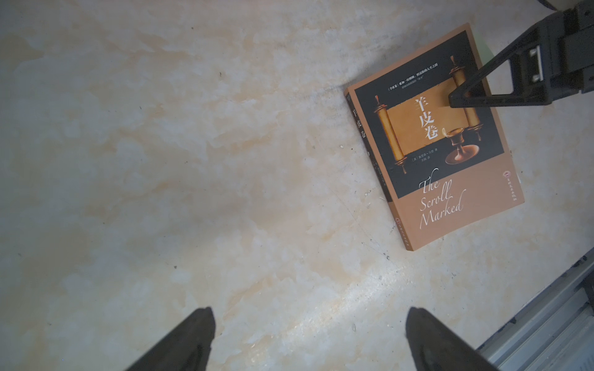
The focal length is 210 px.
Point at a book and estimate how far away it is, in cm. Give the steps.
Pixel: (440, 155)
Edges: (405, 57), (471, 222)
Size in the image = √((471 − 405)² + (222 − 57)²) = 178 px
Physical size ≈ 20.6 cm
Depth = focal length × physical size / size in the image = 210 × 20.6 / 178 = 24.3 cm
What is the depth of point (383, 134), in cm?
24.8
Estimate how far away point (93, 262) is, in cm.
17.9
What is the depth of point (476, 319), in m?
0.274
